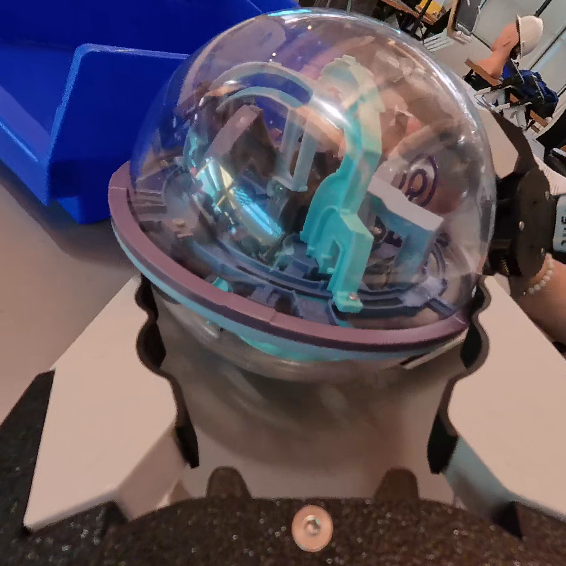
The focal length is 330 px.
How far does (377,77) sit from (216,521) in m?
0.13

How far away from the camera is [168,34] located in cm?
36.8

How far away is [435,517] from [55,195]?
200mm

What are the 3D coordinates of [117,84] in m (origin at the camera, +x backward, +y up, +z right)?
(-0.150, 0.081, -0.066)

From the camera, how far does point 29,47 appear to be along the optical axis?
293 mm

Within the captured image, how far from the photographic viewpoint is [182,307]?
11.6 centimetres

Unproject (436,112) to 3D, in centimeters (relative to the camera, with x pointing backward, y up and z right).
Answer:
(-11.1, 5.8, 5.3)

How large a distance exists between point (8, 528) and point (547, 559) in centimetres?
8.4

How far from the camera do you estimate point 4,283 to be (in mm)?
171

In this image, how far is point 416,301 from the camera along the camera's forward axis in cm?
10.4

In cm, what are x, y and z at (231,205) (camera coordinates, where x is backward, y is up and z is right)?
(-10.6, 2.4, -1.5)

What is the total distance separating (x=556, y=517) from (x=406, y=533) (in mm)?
27

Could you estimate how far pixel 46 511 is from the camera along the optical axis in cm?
5.8

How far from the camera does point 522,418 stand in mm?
65

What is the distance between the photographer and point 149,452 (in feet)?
0.21

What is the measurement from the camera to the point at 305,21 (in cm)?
11.9

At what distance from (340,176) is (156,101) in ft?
0.23
